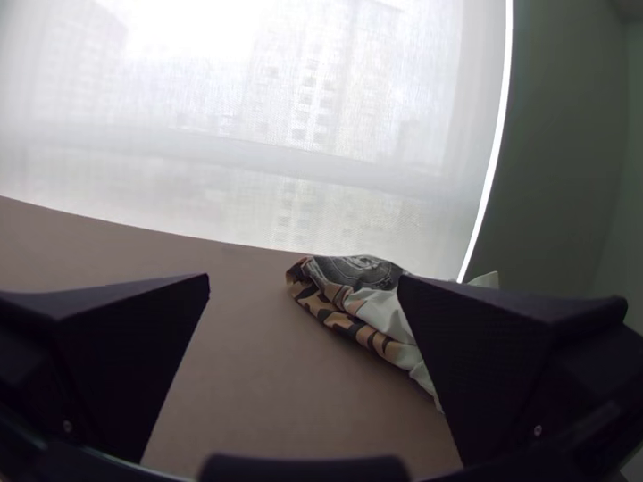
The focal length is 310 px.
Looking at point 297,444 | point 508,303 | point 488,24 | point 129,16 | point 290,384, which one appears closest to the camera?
point 508,303

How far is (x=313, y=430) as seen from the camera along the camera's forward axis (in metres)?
0.219

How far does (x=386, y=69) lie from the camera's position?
56.6cm

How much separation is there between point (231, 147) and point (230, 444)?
1.694 ft

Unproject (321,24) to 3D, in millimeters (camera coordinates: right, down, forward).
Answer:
(4, -436, 509)

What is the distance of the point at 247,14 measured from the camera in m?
0.473

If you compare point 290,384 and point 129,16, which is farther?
point 129,16

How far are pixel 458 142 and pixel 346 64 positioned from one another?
327mm

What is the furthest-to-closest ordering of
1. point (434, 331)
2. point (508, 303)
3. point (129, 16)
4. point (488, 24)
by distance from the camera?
point (488, 24) → point (129, 16) → point (434, 331) → point (508, 303)

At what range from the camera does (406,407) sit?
257 millimetres

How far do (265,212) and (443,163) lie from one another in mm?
426

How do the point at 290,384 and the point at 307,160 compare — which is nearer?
the point at 290,384

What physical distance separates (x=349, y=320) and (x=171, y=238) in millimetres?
353

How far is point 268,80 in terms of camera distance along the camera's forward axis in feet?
1.742

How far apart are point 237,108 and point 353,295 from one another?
1.359 ft

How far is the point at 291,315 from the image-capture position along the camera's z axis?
0.380 meters

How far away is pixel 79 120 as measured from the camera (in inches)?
18.11

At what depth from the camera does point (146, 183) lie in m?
0.545

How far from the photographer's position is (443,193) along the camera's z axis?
698mm

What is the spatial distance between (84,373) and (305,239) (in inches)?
24.38

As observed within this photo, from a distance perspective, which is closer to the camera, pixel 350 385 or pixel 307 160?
pixel 350 385

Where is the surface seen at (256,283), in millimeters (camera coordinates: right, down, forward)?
(-93, 63, 436)

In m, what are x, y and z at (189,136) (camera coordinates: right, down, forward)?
(-0.257, -0.201, 0.535)
